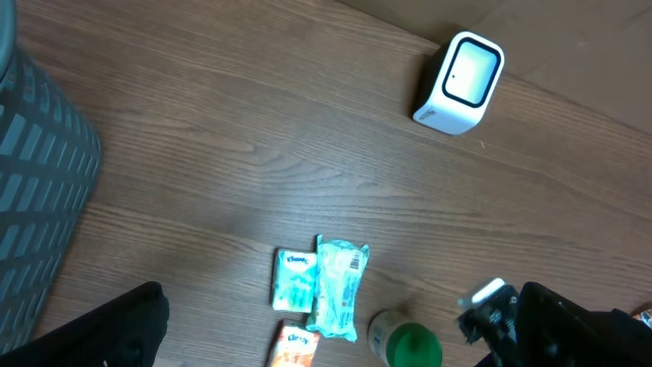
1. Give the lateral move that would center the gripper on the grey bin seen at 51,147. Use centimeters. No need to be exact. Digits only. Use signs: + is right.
-22
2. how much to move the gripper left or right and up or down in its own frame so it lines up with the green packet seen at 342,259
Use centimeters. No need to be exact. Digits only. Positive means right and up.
+2, -21
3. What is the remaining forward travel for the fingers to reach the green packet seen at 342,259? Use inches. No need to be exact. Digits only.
11
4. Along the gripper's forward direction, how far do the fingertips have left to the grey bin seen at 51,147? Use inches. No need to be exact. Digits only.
7
